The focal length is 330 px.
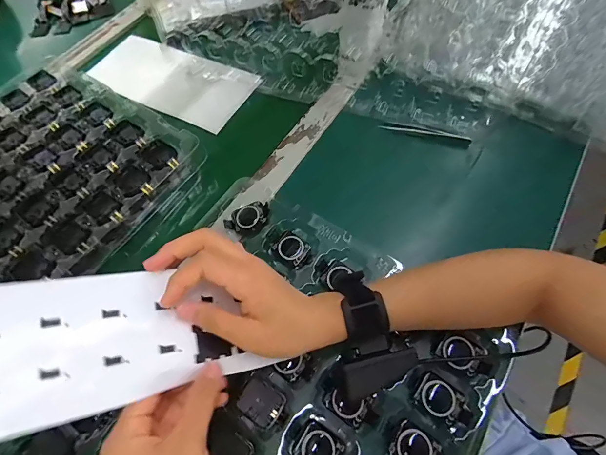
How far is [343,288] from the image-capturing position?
287mm

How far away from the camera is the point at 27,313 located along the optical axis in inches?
8.15

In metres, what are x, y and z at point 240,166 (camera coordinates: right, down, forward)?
(-0.096, -0.093, 0.509)

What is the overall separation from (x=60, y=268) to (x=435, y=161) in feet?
1.536

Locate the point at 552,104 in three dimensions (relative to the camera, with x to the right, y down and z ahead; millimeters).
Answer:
(307, -151, 411)

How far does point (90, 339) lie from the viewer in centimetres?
21.7

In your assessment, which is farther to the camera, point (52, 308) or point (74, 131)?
point (74, 131)

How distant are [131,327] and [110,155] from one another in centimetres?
28.3

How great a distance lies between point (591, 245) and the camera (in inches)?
42.97

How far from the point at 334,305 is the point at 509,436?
0.330 m

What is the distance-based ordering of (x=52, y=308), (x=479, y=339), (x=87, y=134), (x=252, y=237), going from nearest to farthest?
(x=52, y=308) → (x=479, y=339) → (x=252, y=237) → (x=87, y=134)

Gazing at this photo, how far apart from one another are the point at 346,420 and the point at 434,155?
0.339 metres

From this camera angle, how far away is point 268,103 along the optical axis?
48.3 cm

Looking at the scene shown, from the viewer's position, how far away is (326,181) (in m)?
0.504

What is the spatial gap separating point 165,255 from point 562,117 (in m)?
0.483

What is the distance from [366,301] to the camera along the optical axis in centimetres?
26.8

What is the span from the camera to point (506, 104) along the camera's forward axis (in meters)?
0.429

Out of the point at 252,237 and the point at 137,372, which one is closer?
the point at 137,372

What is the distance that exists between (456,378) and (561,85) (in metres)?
0.359

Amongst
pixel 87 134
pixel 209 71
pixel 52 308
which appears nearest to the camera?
pixel 52 308

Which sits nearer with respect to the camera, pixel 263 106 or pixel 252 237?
pixel 252 237

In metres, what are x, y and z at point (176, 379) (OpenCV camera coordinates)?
(-0.088, 0.105, 0.231)

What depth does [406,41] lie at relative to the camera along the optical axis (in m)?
0.462
